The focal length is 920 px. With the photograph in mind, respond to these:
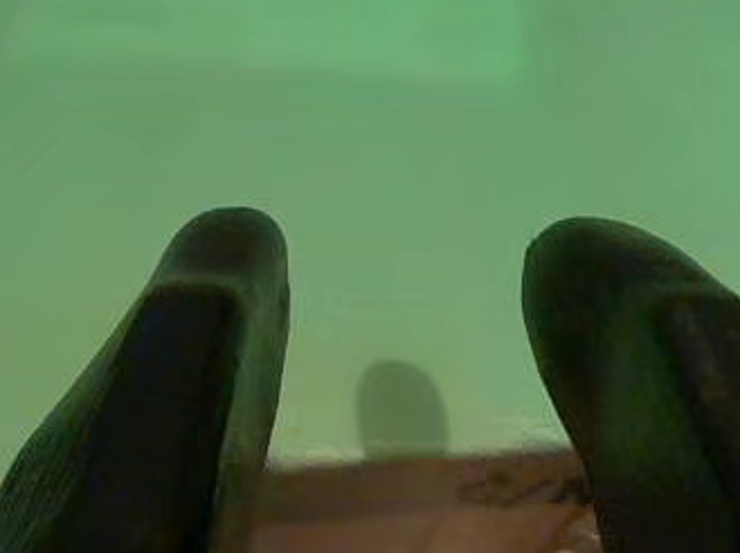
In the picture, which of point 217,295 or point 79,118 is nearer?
point 217,295

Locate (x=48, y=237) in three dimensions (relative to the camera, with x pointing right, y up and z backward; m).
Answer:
(-0.061, 0.008, -0.173)

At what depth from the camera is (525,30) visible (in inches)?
8.04

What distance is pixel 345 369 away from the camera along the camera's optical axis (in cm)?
16.2

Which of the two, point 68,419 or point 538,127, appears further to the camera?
point 538,127

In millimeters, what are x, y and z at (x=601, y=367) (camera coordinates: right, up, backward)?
(21, -8, -85)

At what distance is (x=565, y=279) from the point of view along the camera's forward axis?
9.2 centimetres

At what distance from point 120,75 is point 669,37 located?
123 mm

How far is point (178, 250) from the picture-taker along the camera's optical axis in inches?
3.45

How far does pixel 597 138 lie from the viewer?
0.191 m

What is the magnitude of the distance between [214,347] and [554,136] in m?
0.135

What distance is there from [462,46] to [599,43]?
31 millimetres

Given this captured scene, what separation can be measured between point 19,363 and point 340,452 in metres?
0.058

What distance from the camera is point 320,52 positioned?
0.199 m

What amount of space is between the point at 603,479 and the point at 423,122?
0.372 feet

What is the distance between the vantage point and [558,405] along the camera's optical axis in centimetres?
10.2

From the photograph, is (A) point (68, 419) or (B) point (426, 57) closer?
(A) point (68, 419)

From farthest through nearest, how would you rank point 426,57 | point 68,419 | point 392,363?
1. point 426,57
2. point 392,363
3. point 68,419

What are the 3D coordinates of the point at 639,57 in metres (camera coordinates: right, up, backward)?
(0.060, 0.049, -0.202)

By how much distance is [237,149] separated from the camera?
185 mm

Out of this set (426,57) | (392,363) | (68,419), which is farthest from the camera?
(426,57)

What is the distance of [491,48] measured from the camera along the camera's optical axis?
0.660 ft

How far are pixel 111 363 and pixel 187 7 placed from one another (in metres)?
0.151
